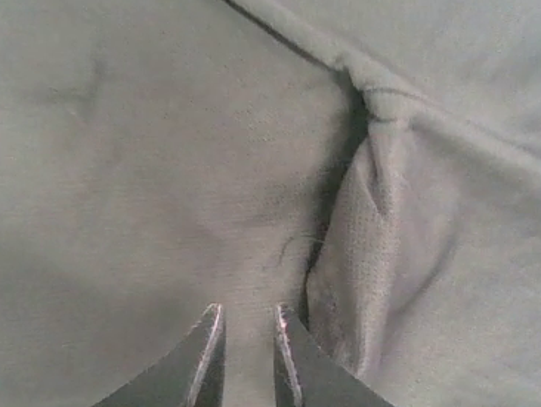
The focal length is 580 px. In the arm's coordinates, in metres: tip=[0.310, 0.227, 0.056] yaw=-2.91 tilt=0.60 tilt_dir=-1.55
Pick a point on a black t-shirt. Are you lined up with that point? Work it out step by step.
Black t-shirt: at (46, 105)
Going straight down, the gripper lands at: (231, 266)
Error right in the image ≈ -0.053 m
Error up in the image ≈ 0.051 m
Image right, in the arm's axes = (cos(yaw), sin(yaw)) = (cos(-2.91), sin(-2.91)) = (-0.973, -0.230)
Image up, in the arm's axes = (-sin(yaw), cos(yaw)) = (0.230, -0.973)
Move = error right × image right + error up × image up = -0.053 × (-0.973, -0.230) + 0.051 × (0.230, -0.973) = (0.063, -0.037) m
New position = tip + move = (0.310, 0.227) + (0.063, -0.037) = (0.373, 0.190) m
Distance to move = √(0.063² + (-0.037)²) = 0.073 m
Lined up (within 0.02 m)? 0.073 ≥ 0.02, so no
